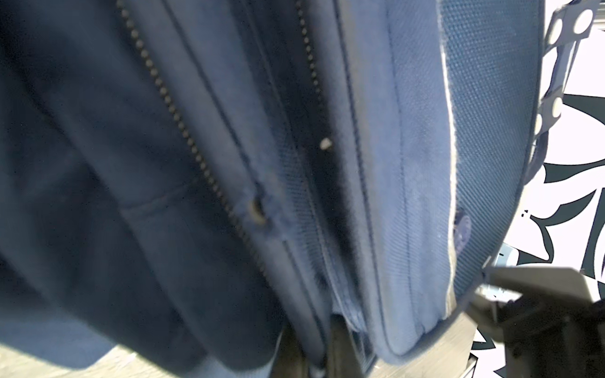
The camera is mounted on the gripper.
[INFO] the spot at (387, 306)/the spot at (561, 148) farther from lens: the spot at (561, 148)
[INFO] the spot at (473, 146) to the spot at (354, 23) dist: 8.9 cm
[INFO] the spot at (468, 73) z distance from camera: 10.6 cm
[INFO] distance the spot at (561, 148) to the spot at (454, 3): 73.5 cm
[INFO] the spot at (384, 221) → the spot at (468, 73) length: 6.6 cm
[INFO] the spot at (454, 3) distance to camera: 9.8 cm
